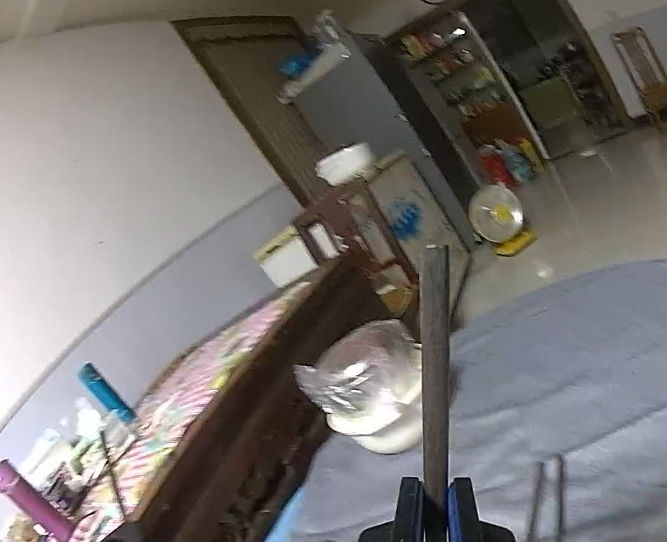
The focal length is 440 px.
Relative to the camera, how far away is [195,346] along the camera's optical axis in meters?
1.47

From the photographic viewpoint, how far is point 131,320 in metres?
1.63

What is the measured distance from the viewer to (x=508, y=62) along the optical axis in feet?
13.63

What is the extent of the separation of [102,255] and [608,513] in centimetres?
185.9

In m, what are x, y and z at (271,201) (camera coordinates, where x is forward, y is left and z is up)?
(2.562, 0.377, 0.422)

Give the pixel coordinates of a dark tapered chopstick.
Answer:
(436,373)

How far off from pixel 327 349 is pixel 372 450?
32.1cm

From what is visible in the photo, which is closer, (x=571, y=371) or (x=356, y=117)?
(x=571, y=371)

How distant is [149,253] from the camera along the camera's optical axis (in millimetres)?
1827

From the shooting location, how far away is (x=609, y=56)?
330.5cm

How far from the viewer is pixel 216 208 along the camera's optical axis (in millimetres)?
2225

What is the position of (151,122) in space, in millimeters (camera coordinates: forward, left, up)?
(2122, 1007, 842)

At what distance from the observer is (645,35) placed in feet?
9.64

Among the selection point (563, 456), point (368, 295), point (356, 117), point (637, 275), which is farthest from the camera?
point (356, 117)

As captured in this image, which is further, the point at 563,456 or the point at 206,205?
the point at 206,205

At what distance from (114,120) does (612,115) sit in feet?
14.89

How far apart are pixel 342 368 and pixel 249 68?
291.3 cm

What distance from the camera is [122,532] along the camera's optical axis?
22.1 cm
